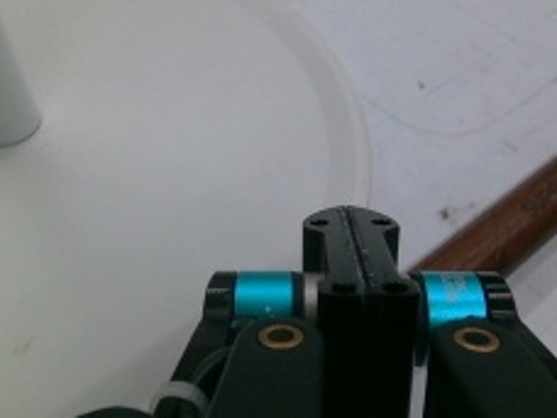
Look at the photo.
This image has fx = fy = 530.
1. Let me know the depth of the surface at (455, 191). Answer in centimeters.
Close to 17 cm.
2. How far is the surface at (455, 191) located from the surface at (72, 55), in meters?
Approximately 0.13 m.
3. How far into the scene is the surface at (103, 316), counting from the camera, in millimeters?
123 mm or so.
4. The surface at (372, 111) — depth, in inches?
Somewhere near 7 in.
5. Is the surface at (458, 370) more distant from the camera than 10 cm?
Nope
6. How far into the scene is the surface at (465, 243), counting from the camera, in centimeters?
Its depth is about 14 cm.
